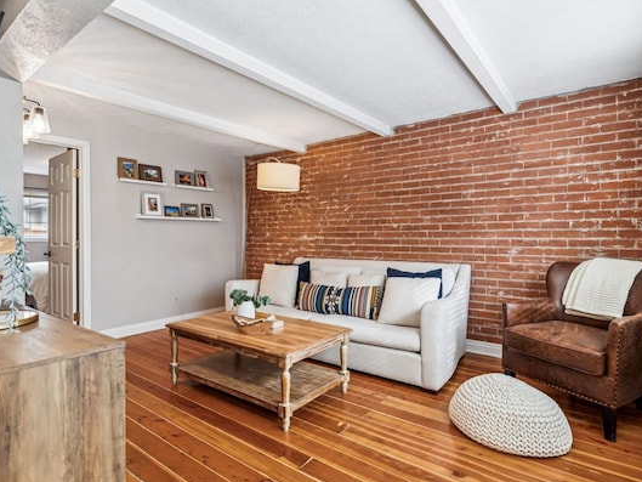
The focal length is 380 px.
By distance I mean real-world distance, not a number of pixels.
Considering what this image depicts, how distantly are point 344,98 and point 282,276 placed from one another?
6.06 feet

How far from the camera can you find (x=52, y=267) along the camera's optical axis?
425 centimetres

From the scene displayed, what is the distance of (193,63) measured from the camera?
2.64 meters

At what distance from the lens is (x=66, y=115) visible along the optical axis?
12.0ft

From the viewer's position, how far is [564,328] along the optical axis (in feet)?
8.56

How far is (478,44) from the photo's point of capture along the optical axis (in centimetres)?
244

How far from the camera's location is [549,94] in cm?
327

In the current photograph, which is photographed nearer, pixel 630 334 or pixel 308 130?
pixel 630 334

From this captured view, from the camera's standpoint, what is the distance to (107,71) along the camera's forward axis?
8.89 ft

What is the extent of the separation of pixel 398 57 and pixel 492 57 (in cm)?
63

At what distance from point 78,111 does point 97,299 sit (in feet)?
6.21

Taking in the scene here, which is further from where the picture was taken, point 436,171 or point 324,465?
point 436,171

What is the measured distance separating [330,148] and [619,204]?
2846 millimetres

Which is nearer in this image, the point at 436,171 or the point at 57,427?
the point at 57,427

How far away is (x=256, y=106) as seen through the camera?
352 cm

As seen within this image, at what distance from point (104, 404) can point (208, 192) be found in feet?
14.6

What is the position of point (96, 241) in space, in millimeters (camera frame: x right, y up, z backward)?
(-2390, -1, -3997)

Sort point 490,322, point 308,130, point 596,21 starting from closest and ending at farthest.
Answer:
point 596,21 < point 490,322 < point 308,130

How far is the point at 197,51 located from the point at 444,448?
2.63 m

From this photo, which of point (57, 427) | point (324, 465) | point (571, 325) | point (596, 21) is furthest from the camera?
point (571, 325)

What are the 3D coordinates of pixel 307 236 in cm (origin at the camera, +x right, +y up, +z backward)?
(-18, 6, -489)

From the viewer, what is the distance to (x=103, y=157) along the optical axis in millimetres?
4073

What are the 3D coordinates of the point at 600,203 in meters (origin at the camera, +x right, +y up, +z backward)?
(2.17, 0.29, -3.09)
